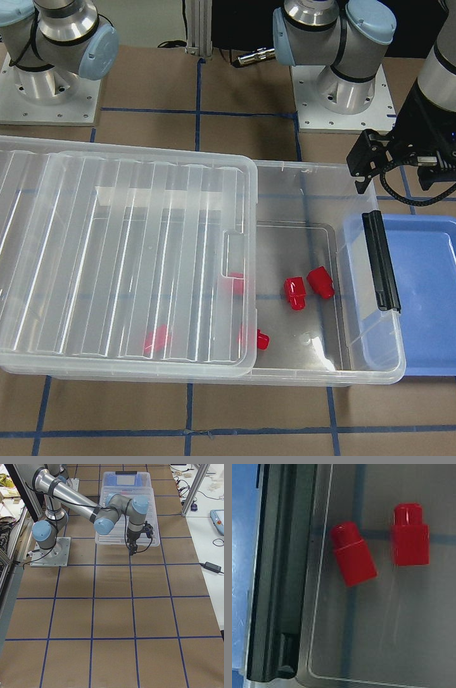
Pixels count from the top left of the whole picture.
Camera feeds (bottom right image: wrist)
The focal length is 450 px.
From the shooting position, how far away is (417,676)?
1.577 feet

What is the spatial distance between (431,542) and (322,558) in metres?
0.110

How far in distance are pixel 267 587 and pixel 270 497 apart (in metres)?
0.056

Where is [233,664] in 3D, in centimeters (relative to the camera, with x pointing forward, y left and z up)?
(46.8, 11.6, -9.3)

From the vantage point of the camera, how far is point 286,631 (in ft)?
0.954

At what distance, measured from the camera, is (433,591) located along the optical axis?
0.467 m

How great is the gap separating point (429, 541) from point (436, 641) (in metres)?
0.105

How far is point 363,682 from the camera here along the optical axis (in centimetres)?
47.7

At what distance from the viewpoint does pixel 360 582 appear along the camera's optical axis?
460mm

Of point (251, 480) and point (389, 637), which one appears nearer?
point (251, 480)

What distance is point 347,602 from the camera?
1.517ft

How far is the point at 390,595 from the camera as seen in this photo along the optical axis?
18.30 inches

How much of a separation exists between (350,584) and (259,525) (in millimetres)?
164

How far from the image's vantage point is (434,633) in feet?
1.556

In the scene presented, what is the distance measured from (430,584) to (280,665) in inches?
8.72

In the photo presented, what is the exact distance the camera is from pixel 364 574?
421 mm

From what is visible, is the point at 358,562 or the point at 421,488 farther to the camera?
the point at 421,488

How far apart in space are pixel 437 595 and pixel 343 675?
0.128 metres

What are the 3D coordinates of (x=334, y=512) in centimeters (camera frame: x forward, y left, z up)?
(44.7, 1.0, 6.3)

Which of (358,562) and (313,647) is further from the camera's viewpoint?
(313,647)

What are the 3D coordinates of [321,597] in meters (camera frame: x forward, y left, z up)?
(0.460, 0.023, -0.022)
